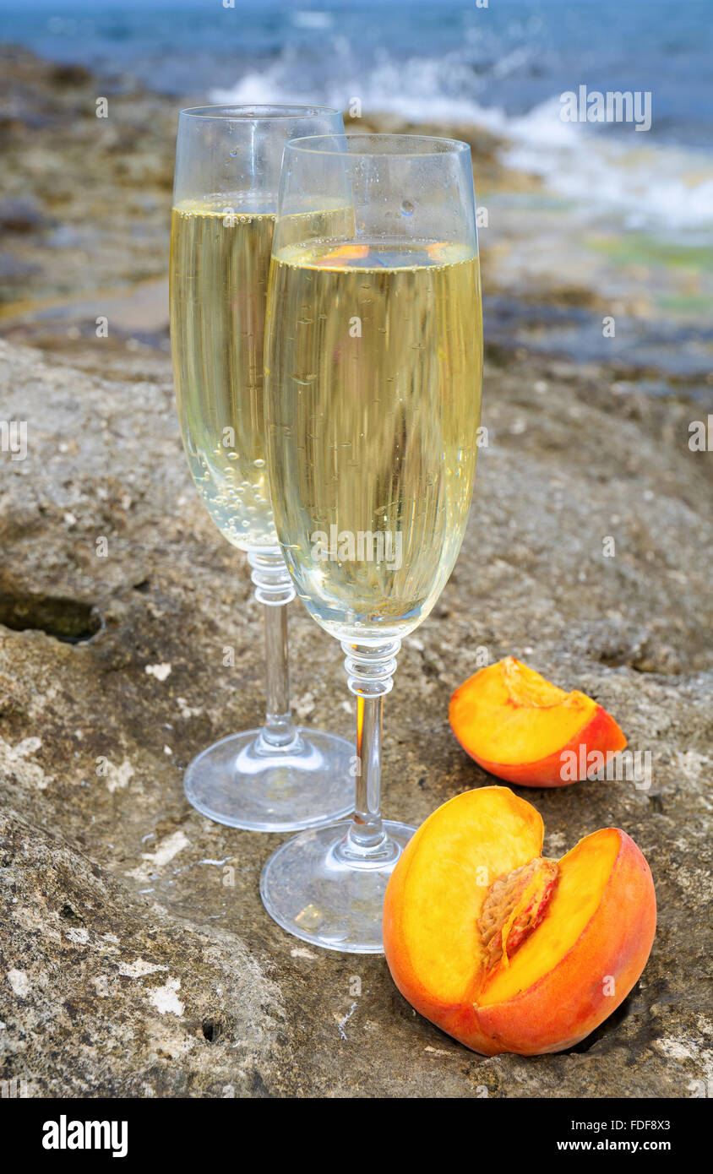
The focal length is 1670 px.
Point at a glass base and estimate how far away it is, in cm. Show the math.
Pixel: (273, 781)
Edges: (183, 785), (352, 777)
Size in pixels = sqrt((352 - 183)^2 + (785 - 777)^2) = 169 px
Physical size ≈ 5.5 cm
Depth = focal length * physical size / size in pixels = 1670 * 5.5 / 169 = 54.3 cm
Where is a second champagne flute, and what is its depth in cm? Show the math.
Pixel: (367, 452)
Edges: (343, 945), (384, 135)
Size in pixels = sqrt((384 - 343)^2 + (945 - 135)^2) = 811 px
Physical size ≈ 20.4 cm
Depth = focal length * physical size / size in pixels = 1670 * 20.4 / 811 = 42.0 cm
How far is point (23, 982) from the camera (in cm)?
40.6
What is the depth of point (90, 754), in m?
0.525
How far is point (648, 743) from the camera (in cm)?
54.1
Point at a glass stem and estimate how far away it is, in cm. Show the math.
Pixel: (369, 746)
Edges: (364, 861), (372, 649)
Size in pixels = sqrt((372 - 364)^2 + (861 - 649)^2) = 212 px
Physical size ≈ 6.0 cm
Depth = focal length * physical size / size in pixels = 1670 * 6.0 / 212 = 47.3 cm
